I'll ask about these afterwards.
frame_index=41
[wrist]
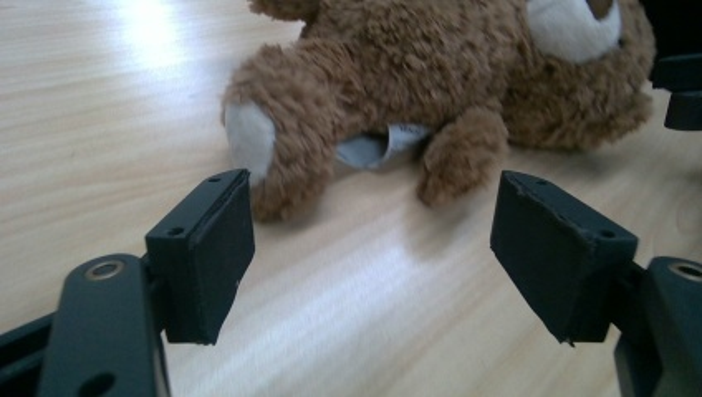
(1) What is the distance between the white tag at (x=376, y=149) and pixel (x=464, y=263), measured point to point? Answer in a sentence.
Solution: Going straight from the white tag at (x=376, y=149) to pixel (x=464, y=263) covers 100 mm.
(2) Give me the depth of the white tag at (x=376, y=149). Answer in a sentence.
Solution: The white tag at (x=376, y=149) is at a depth of 259 mm.
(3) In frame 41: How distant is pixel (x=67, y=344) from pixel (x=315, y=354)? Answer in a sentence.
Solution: The real-world distance between pixel (x=315, y=354) and pixel (x=67, y=344) is approximately 126 mm.
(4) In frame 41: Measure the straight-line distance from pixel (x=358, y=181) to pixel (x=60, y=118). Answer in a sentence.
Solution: Pixel (x=358, y=181) and pixel (x=60, y=118) sit about 199 mm from each other.
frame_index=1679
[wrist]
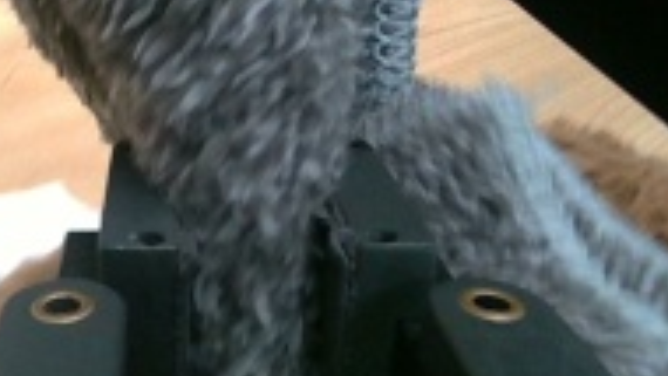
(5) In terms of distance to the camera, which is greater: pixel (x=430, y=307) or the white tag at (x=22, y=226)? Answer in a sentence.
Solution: In terms of distance to the camera, between pixel (x=430, y=307) and the white tag at (x=22, y=226) the larger belongs to the white tag at (x=22, y=226).
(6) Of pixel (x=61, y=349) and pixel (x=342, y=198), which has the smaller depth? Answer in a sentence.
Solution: Comparing how far pixel (x=61, y=349) and pixel (x=342, y=198) are from the camera, the nearer is pixel (x=61, y=349).
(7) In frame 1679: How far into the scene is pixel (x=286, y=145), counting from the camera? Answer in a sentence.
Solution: The distance between the lens and pixel (x=286, y=145) is 93 mm.
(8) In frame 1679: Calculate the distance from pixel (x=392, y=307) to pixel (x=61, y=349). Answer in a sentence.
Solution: As the crow flies, pixel (x=392, y=307) to pixel (x=61, y=349) is 37 mm.
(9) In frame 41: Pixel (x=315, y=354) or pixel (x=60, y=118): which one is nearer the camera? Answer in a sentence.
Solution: Of pixel (x=315, y=354) and pixel (x=60, y=118), the camera is closer to pixel (x=315, y=354).
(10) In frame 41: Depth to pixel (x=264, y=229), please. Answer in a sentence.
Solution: Pixel (x=264, y=229) appears at a camera distance of 204 mm.
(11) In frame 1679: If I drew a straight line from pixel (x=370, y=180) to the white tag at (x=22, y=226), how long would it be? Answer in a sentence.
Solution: The actual distance between pixel (x=370, y=180) and the white tag at (x=22, y=226) is close to 198 mm.
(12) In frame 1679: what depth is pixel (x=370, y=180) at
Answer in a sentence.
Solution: Judging by eye, pixel (x=370, y=180) is 100 mm from the camera.
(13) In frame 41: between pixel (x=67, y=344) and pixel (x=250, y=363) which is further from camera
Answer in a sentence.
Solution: From the camera's viewpoint, the farther of pixel (x=67, y=344) and pixel (x=250, y=363) is pixel (x=250, y=363).
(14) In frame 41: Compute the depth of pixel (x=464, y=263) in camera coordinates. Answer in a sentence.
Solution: Measured from the camera, pixel (x=464, y=263) is 212 mm away.
